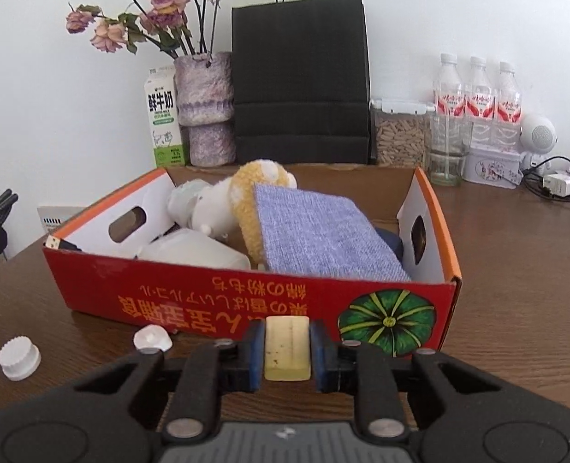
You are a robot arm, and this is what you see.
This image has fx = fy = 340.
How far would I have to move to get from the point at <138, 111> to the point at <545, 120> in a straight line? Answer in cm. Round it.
95 centimeters
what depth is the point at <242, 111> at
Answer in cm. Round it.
62 centimeters
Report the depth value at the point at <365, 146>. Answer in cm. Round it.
58 centimeters
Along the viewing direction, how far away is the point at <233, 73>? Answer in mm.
598 millimeters
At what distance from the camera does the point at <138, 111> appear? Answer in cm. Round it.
81 centimeters
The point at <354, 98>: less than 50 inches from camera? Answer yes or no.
yes
